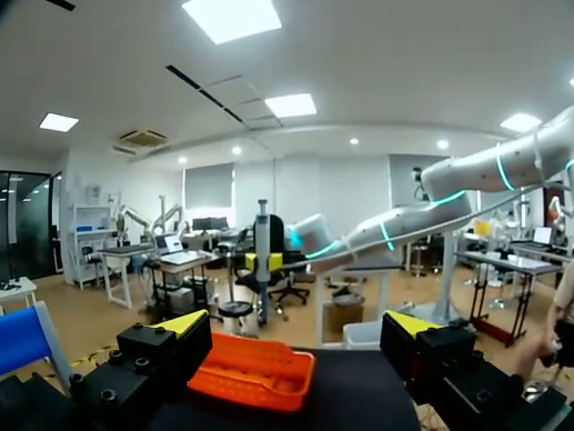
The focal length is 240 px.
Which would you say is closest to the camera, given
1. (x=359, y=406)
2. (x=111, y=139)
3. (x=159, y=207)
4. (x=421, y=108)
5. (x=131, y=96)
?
(x=359, y=406)

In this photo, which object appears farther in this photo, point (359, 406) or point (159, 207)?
point (159, 207)

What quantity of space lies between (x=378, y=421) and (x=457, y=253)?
7.723ft

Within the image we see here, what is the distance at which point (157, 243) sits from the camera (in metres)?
1.998

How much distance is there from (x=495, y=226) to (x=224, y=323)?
4.161m

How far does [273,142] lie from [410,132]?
98.33 inches

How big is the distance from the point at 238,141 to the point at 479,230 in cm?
491.8

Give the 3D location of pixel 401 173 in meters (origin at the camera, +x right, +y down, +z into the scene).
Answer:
(2.589, -0.975, 4.871)

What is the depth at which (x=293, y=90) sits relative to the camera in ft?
8.382

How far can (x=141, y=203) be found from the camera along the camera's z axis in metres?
4.858

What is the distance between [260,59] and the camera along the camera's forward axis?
188.8 centimetres

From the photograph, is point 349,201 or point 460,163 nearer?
point 460,163

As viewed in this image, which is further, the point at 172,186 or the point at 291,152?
the point at 172,186

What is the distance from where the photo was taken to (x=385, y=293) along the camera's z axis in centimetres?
166.8

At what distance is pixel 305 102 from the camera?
2.800 metres

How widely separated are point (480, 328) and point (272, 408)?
7.759 ft

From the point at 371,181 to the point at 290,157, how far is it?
75.68 inches

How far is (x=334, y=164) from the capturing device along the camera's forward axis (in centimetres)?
514.4

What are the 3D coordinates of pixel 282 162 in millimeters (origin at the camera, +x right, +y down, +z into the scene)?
(-105, -1222, 5371)

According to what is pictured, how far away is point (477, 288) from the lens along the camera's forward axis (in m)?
1.709

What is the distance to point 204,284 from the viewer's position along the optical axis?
2480 mm

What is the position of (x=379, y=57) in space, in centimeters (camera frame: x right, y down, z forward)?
(85.3, -152.1, 174.5)

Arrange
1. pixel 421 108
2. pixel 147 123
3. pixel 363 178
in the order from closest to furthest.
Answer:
pixel 421 108
pixel 147 123
pixel 363 178
